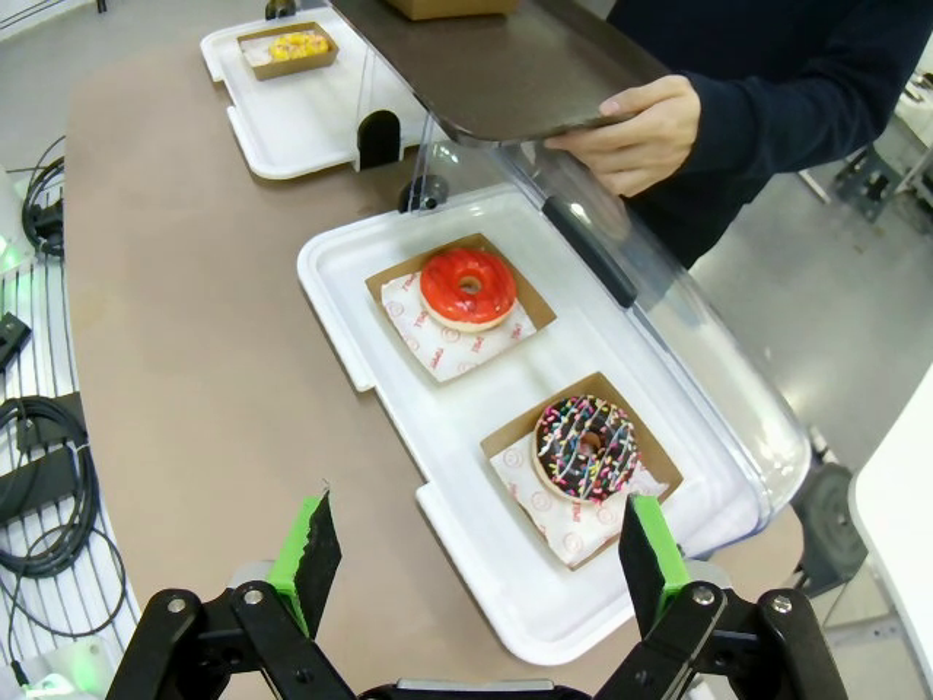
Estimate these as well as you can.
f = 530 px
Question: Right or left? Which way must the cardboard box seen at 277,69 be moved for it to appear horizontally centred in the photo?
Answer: Right.

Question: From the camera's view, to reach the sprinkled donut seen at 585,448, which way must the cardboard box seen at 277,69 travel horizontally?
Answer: Right.

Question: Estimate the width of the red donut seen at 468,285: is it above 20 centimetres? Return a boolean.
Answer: False

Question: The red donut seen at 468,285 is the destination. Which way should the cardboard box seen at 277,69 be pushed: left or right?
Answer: Right.

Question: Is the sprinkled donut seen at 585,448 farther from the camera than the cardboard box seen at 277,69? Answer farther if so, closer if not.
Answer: Closer.

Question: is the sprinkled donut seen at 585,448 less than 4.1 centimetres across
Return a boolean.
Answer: False

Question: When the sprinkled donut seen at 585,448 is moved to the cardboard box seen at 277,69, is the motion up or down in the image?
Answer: Up.

